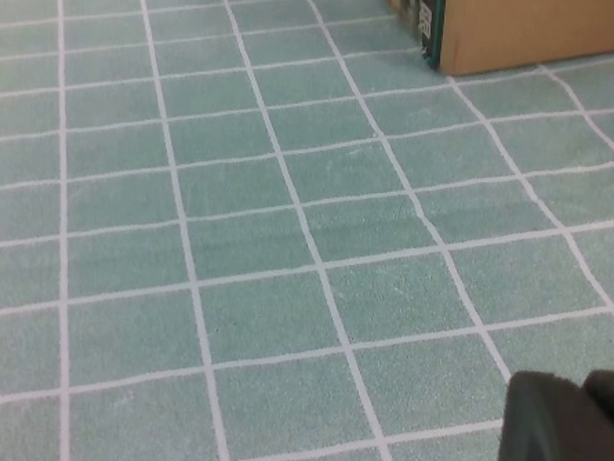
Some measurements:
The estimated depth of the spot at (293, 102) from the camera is 421 mm.
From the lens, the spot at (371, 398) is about 275 mm away.
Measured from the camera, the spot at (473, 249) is 333 mm away.
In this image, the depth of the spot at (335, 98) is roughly 424 mm.
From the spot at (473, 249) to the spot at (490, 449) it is 94 mm.
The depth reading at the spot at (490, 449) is 261 mm.
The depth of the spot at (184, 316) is 304 mm.
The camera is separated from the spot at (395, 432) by 265 mm.
